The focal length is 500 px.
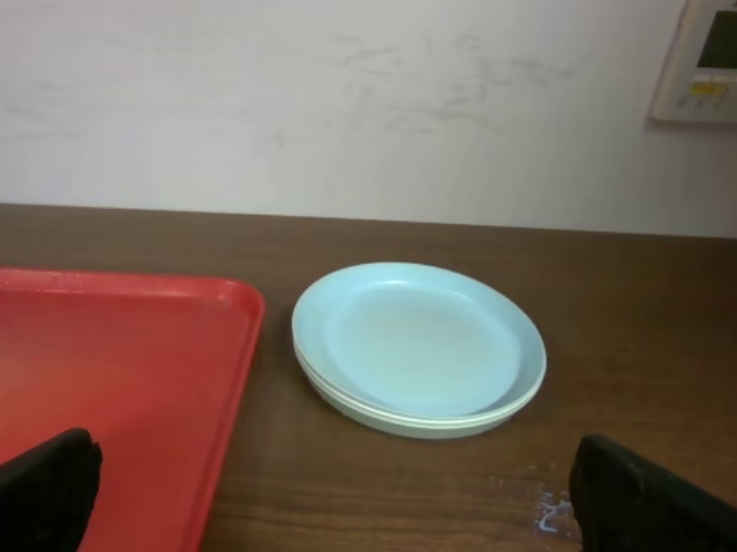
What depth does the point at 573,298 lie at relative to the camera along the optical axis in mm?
494

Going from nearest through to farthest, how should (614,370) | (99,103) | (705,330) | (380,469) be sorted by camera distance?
(380,469)
(614,370)
(705,330)
(99,103)

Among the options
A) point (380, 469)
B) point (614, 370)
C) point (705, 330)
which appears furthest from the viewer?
point (705, 330)

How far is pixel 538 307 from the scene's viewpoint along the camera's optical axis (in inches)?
18.67

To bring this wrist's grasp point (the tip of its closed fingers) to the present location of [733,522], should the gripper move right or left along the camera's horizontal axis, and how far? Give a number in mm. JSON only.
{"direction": "right", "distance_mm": 53}

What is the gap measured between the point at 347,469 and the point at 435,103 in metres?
0.415

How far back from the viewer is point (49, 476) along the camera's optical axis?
0.076m

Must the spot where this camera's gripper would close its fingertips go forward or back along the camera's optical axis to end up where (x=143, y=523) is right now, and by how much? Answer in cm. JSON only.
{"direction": "forward", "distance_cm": 15.7}

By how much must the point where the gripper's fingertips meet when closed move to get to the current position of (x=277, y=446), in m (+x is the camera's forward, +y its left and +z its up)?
(0.211, 0.050, -0.072)

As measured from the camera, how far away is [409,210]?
62.4cm

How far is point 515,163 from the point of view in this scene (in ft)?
1.967

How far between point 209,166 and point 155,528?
43.2 cm

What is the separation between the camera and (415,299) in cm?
43.8

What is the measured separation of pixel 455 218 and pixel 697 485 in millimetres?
387

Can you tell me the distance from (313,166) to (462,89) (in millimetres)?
188

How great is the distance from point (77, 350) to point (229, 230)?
0.241 metres

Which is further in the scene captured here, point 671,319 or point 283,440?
point 671,319

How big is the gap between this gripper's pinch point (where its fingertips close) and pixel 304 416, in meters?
0.246

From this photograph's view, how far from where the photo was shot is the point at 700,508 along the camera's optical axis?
68 mm

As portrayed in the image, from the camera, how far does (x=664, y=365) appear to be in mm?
412

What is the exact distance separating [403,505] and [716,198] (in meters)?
0.580

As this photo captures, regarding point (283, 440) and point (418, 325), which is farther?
point (418, 325)

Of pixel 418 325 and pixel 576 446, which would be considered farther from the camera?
pixel 418 325

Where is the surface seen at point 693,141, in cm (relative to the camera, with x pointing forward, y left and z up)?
(59.5, -37.1, 15.4)

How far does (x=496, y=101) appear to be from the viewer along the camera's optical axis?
1.848 ft

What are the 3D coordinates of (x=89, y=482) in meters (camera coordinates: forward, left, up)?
(0.090, 0.052, -0.039)

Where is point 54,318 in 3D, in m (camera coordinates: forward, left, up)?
(0.395, 0.262, -0.035)
